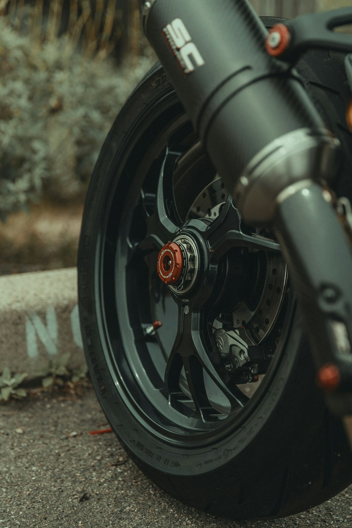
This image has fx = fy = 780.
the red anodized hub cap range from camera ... 38 in
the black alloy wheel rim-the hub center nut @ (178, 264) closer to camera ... the hub center nut
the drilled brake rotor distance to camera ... 38 in
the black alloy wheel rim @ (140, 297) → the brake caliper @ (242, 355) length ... 10 in
